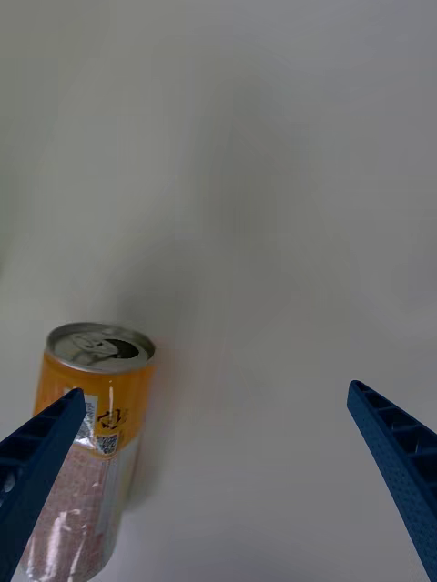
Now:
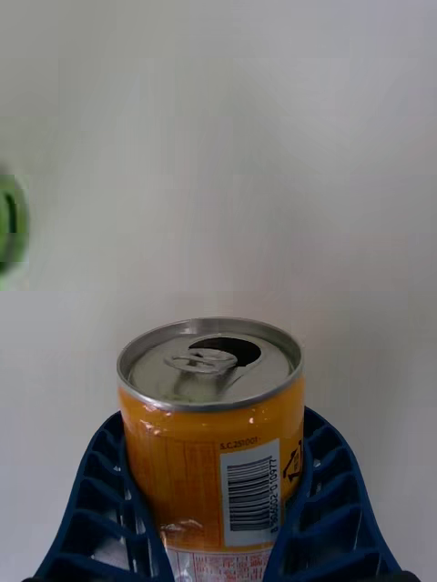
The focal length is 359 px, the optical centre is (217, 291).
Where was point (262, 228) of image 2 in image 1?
[187, 228]
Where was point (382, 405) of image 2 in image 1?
[304, 364]
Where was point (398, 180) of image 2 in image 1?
[292, 173]
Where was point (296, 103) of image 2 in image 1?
[198, 112]
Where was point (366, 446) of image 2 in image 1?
[296, 400]
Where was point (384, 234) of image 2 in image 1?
[287, 221]
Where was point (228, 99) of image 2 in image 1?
[140, 115]
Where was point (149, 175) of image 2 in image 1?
[84, 192]
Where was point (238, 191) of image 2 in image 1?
[161, 197]
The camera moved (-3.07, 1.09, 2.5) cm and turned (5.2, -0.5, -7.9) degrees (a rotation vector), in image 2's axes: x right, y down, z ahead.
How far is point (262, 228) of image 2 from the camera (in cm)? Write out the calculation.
Match in image 1: (187, 228)
Lens distortion: small
Without the rotation = (187, 228) rotated by (-5.2, 0.5, 7.9) degrees = (197, 258)
Shift in x = 197 - 262 = -65 px
Pixels from centre = 197 - 217 = -20 px
Depth = (focal length · move right - pixels from centre · move ahead) / shift = (359 · (-3.07) - (-20) · 2.5) / (-65) = (-1102.13 - (-50)) / (-65) = -1052.13 / (-65) = 16.2 cm
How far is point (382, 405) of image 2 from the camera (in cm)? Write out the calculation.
Match in image 1: (304, 364)
Lens distortion: small
Without the rotation = (304, 364) rotated by (-5.2, 0.5, 7.9) degrees = (296, 411)
Shift in x = 296 - 382 = -86 px
Pixels from centre = 296 - 217 = 79 px
Depth = (focal length · move right - pixels from centre · move ahead) / shift = (359 · (-3.07) - 79 · 2.5) / (-86) = (-1102.13 - 197.5) / (-86) = -1299.63 / (-86) = 15.1 cm
